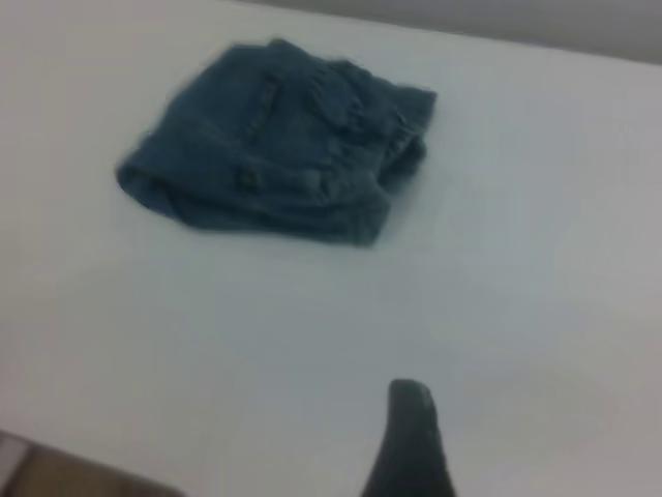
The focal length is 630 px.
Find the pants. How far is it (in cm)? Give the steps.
Location: (279, 145)
Edge pixels: (166, 110), (397, 186)
Span in pixels = √((397 − 166)² + (186 − 110)²) = 243 px
Physical span ≈ 24.4 cm
Depth = focal length × physical span ÷ span in pixels = 630 × 24.4 ÷ 243 = 63.3 cm
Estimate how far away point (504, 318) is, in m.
0.53
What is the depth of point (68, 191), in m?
0.64
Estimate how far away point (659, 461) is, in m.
0.46
